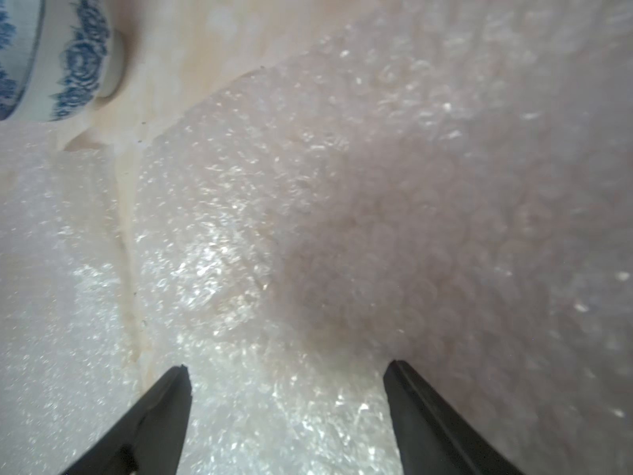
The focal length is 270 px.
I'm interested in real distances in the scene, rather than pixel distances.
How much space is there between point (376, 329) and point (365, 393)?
0.083ft

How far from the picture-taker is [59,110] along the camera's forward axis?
15.6 centimetres

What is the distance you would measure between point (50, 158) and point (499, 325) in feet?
1.208

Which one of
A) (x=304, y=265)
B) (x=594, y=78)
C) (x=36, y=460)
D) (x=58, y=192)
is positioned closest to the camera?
(x=594, y=78)

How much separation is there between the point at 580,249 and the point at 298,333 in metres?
0.101

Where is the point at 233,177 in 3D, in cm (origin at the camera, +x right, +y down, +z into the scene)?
(-4.5, -3.0, 13.9)

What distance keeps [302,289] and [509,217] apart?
80 mm

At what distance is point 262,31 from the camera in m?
0.130

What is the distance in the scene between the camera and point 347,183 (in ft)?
0.372

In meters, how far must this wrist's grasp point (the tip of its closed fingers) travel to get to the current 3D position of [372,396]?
0.036

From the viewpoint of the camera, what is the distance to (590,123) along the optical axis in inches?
3.30

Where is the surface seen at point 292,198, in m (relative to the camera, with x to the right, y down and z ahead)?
(-0.012, -0.018, 0.124)

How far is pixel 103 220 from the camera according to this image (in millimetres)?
195

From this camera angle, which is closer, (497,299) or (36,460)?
(497,299)

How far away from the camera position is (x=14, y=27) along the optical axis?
0.559 ft

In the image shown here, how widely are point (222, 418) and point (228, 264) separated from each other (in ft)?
0.261

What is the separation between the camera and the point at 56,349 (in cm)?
23.1

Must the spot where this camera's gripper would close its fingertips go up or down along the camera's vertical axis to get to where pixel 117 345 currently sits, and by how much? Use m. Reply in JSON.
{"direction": "down", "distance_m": 0.027}

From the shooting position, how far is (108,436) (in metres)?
0.060

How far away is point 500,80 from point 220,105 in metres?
0.126

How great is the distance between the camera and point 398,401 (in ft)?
0.307

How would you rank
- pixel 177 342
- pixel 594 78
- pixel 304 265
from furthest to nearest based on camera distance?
pixel 177 342 > pixel 304 265 > pixel 594 78

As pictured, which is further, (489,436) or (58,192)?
(58,192)

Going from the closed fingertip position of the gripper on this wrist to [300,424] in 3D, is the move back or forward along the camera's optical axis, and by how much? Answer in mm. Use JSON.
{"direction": "forward", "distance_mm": 28}

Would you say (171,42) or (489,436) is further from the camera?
(171,42)

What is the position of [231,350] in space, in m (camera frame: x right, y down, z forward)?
(-0.047, 0.057, 0.142)

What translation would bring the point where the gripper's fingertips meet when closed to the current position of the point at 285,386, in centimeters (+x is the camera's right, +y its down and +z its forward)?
(-0.6, 1.8, 3.2)
